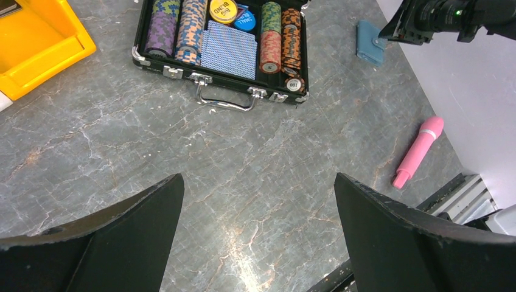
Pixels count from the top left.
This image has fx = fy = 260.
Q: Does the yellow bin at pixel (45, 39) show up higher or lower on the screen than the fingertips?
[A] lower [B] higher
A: [B]
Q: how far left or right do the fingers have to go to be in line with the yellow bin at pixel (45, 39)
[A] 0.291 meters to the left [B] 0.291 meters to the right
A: [A]
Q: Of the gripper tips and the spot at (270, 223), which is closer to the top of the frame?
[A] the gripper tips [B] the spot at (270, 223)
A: [A]
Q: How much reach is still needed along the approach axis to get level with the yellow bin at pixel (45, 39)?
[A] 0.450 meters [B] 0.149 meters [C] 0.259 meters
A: [C]
